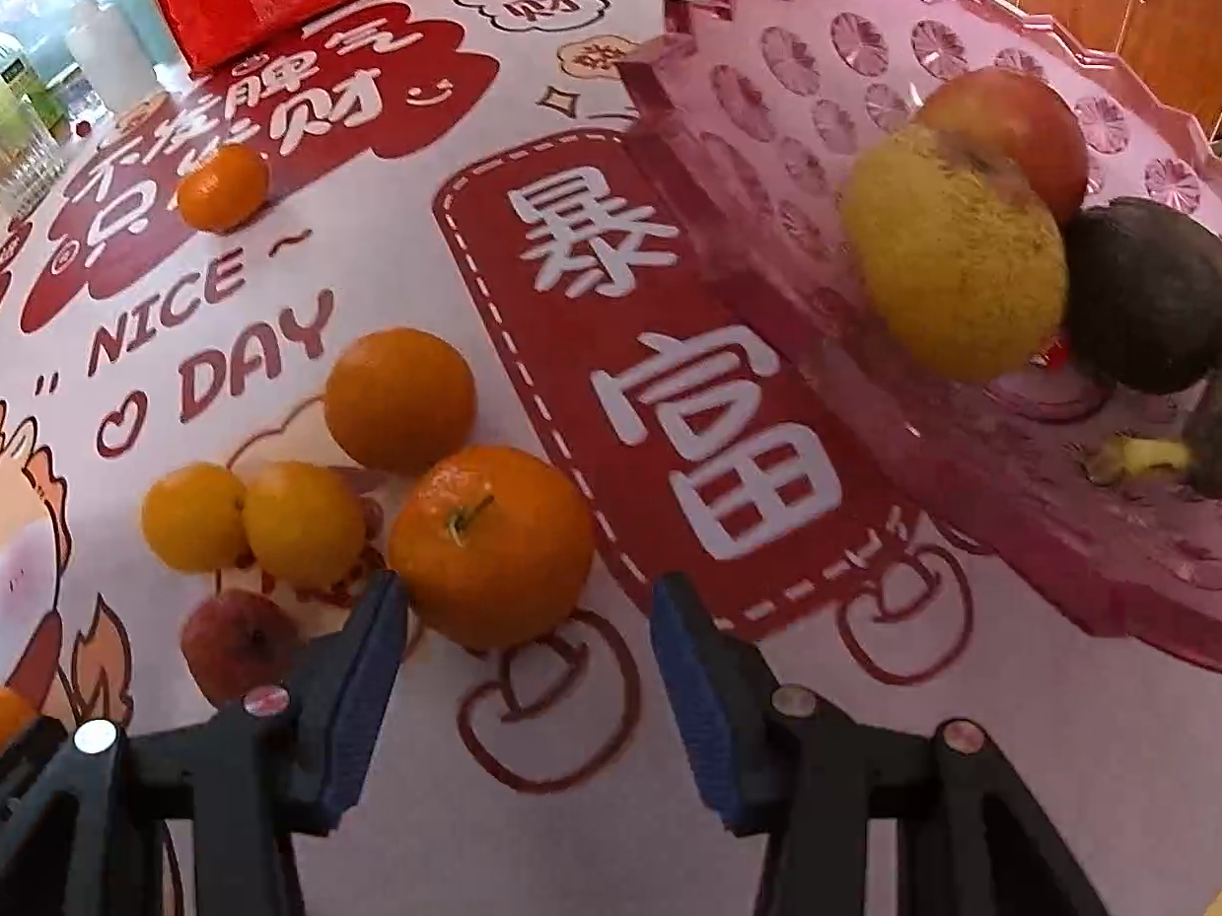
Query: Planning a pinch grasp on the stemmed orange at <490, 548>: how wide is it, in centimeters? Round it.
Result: It measures about 4 cm.
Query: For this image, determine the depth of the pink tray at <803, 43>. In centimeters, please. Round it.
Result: I'd say 18 cm.
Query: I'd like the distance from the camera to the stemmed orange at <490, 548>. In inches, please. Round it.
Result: 5 in, roughly.
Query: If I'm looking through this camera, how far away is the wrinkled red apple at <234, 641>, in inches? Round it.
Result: Looks like 5 in.
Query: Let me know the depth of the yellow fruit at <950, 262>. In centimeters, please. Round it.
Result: Maybe 11 cm.
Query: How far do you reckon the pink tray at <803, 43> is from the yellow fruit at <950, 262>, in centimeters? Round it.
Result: The distance is about 13 cm.
